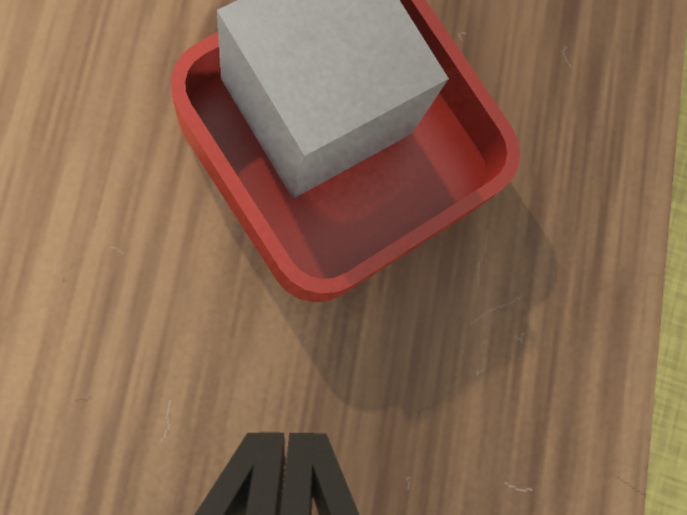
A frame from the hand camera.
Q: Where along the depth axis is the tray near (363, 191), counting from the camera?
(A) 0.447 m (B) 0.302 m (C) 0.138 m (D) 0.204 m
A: B
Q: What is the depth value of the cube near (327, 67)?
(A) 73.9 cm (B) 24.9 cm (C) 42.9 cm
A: B
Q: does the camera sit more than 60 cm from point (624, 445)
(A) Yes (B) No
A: B
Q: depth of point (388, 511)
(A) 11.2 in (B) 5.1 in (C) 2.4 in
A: A
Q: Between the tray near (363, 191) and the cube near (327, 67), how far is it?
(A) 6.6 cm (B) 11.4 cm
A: A
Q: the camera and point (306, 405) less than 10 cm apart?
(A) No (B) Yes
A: A
